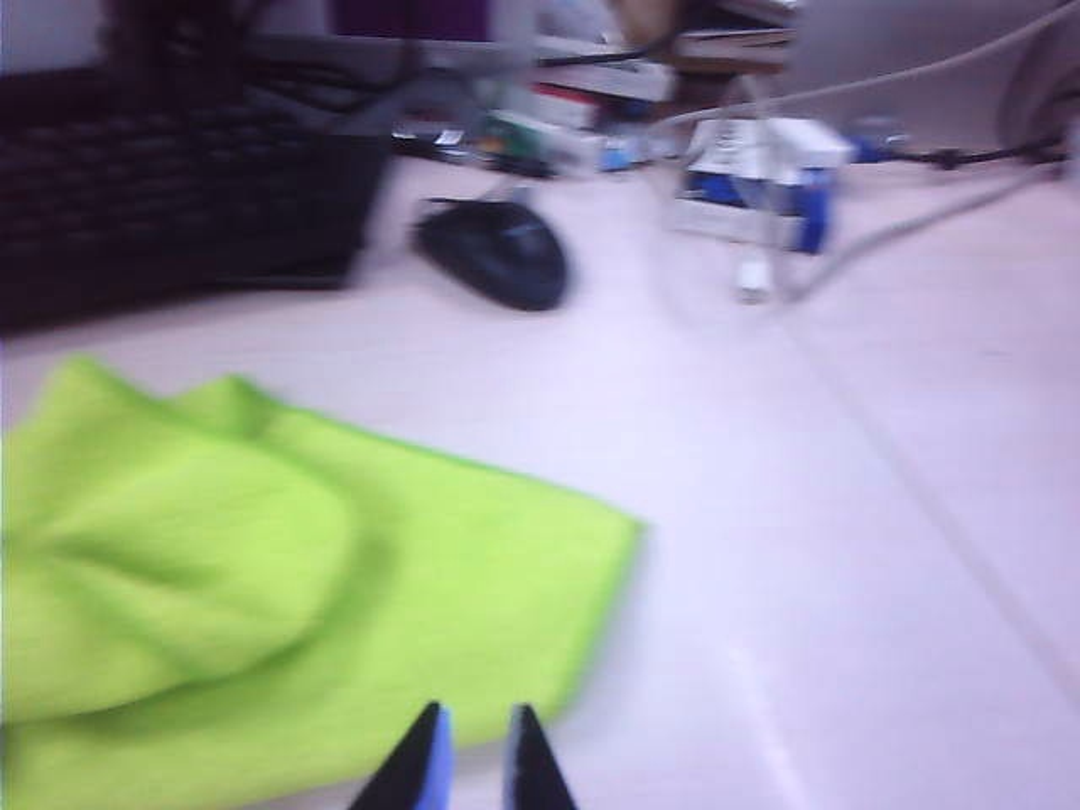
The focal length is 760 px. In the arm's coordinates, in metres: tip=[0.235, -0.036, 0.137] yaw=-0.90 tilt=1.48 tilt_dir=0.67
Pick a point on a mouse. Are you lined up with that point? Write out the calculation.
Mouse: at (493, 252)
Going straight down, the gripper lands: below the image
Error right in the image ≈ -0.024 m
Error up in the image ≈ 0.315 m
Image right, in the arm's axes = (cos(yaw), sin(yaw)) = (cos(-0.90), sin(-0.90)) = (0.622, -0.783)
Image up, in the arm's axes = (-sin(yaw), cos(yaw)) = (0.783, 0.622)
Move = error right · image right + error up · image up = -0.024 · (0.622, -0.783) + 0.315 · (0.783, 0.622) = (0.232, 0.215) m
Target = tip + move = (0.235, -0.036) + (0.232, 0.215) = (0.467, 0.179) m
Distance to move = √(0.232² + 0.215²) = 0.316 m
Lined up (within 0.02 m)? 0.316 ≥ 0.02, so no
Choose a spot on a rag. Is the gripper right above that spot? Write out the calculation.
Rag: at (289, 593)
Going straight down, the gripper lands: below the image
Error right in the image ≈ -0.069 m
Error up in the image ≈ 0.100 m
Image right, in the arm's axes = (cos(yaw), sin(yaw)) = (cos(-0.90), sin(-0.90)) = (0.622, -0.783)
Image up, in the arm's axes = (-sin(yaw), cos(yaw)) = (0.783, 0.622)
Move = error right · image right + error up · image up = -0.069 · (0.622, -0.783) + 0.100 · (0.783, 0.622) = (0.035, 0.116) m
Target = tip + move = (0.235, -0.036) + (0.035, 0.116) = (0.270, 0.080) m
Distance to move = √(0.035² + 0.116²) = 0.121 m
Lined up (within 0.02 m)? 0.121 ≥ 0.02, so no
